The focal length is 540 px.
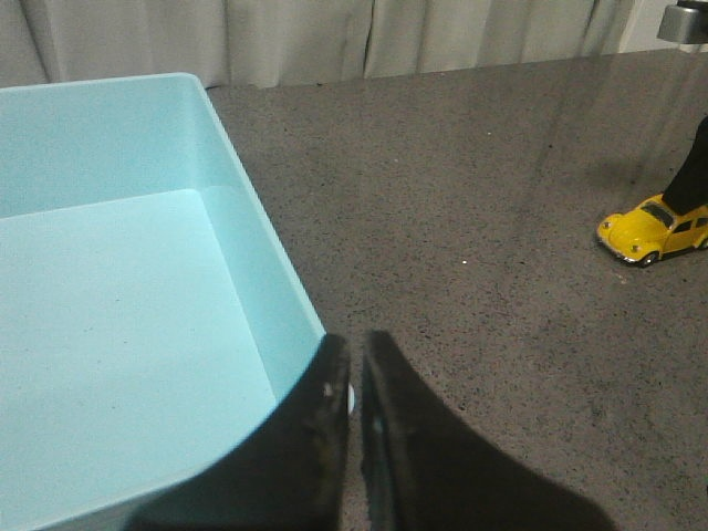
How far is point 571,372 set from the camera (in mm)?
356

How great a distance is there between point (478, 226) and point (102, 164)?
1.014 ft

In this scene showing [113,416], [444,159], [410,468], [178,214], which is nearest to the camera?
[410,468]

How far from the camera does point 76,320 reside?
1.164 feet

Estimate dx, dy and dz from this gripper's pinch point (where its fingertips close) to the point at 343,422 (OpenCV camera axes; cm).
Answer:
(-0.1, -0.6, -3.4)

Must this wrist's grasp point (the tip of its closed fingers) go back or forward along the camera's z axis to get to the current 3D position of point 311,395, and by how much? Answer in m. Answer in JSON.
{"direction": "back", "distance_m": 0.032}

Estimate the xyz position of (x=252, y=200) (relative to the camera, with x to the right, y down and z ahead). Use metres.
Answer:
(-0.055, -0.023, 0.295)

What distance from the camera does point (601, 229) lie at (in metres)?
0.47

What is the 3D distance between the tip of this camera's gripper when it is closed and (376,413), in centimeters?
3.3

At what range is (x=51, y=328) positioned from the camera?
13.73 inches

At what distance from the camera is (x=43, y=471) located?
0.28 m

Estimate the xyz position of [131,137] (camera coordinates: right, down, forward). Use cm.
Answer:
(-17.0, -8.0, 41.9)

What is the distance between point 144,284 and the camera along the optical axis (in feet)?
1.25

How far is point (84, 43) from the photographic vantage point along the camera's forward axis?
1.837 ft

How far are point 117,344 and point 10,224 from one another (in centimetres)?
15.6

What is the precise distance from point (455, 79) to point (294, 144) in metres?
0.27

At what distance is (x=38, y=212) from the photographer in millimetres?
427

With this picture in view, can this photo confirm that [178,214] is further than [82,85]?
Yes

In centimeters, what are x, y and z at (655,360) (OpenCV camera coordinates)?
(20.2, 7.8, 37.0)

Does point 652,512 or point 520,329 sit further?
point 520,329

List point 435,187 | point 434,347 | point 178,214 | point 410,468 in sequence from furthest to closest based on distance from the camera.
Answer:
point 435,187 → point 178,214 → point 434,347 → point 410,468

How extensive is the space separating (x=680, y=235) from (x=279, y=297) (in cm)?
34.7

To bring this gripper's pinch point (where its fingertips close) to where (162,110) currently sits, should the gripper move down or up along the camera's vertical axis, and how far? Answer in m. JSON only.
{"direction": "up", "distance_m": 0.134}

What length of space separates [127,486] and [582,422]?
256 millimetres

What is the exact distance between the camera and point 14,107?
37.3 centimetres

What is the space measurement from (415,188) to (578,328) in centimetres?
19.5

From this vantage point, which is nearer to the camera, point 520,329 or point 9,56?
point 520,329
